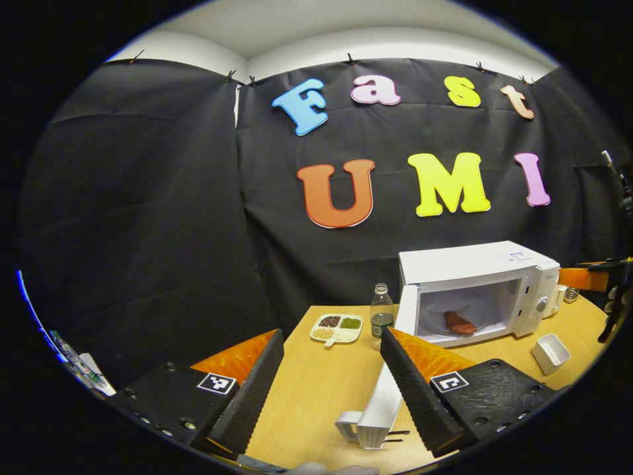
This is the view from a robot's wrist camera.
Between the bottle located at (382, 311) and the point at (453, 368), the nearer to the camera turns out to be the point at (453, 368).
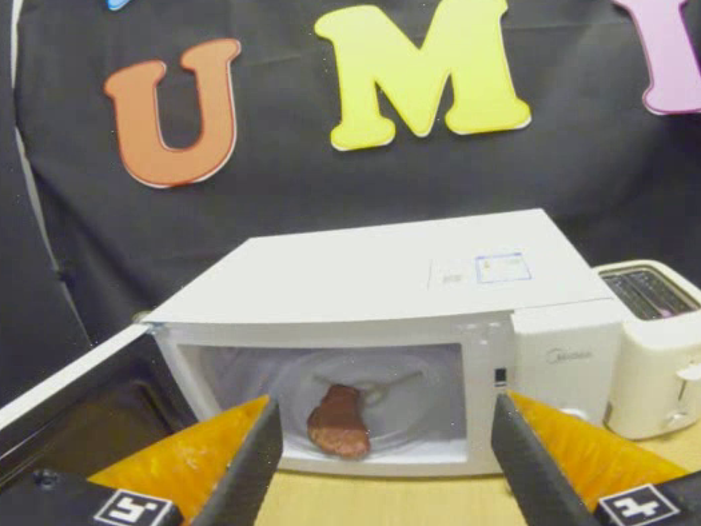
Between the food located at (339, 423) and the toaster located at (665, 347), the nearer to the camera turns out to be the toaster.
